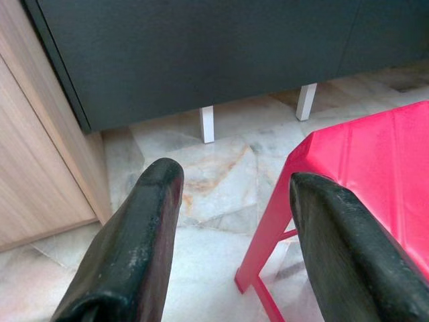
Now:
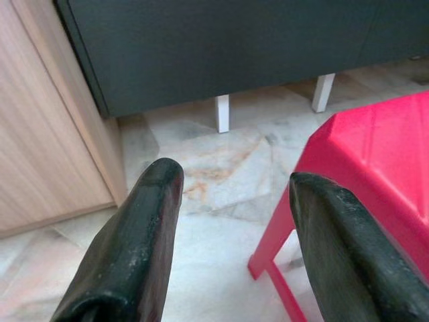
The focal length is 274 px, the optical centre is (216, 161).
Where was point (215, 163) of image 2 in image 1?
[201, 174]
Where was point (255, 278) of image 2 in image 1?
[242, 292]
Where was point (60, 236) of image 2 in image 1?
[41, 255]
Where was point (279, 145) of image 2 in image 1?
[265, 154]
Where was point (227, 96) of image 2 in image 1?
[212, 106]
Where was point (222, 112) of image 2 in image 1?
[206, 122]
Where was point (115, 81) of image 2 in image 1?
[96, 95]
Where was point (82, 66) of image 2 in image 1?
[61, 81]
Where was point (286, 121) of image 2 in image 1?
[271, 130]
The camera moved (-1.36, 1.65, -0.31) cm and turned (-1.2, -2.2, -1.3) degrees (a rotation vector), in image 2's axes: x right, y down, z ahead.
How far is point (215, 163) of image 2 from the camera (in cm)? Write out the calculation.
Match in image 1: (201, 174)
Lens distortion: small
Corrected for the turn = (201, 174) rotated by (1.2, 2.2, 1.3) degrees = (211, 168)
Shift in y = 168 - 163 = 5 px, too small to triangulate
Depth ≈ 88.4 cm
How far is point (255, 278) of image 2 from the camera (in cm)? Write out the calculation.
Match in image 1: (242, 292)
Lens distortion: small
Corrected for the turn = (242, 292) rotated by (1.2, 2.2, 1.3) degrees = (249, 286)
Shift in y = 286 - 278 = 8 px, too small to triangulate
Depth ≈ 61.6 cm
